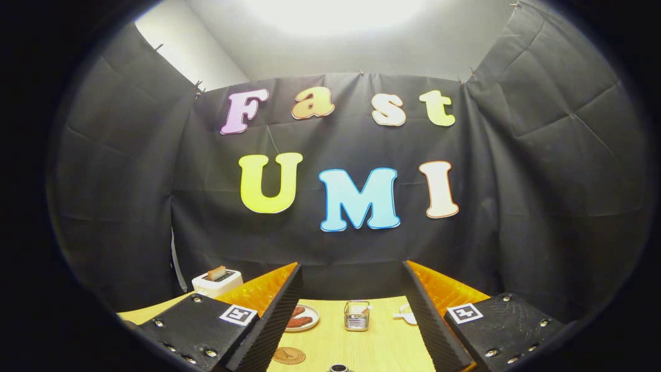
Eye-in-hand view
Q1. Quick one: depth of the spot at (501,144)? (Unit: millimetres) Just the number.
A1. 636

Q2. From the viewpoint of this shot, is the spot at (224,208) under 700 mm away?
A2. No.

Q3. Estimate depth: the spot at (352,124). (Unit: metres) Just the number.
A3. 0.884

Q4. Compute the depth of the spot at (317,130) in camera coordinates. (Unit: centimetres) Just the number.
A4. 91.1

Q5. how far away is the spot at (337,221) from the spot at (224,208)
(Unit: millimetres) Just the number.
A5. 567

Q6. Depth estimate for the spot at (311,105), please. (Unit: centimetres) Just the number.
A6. 97.0

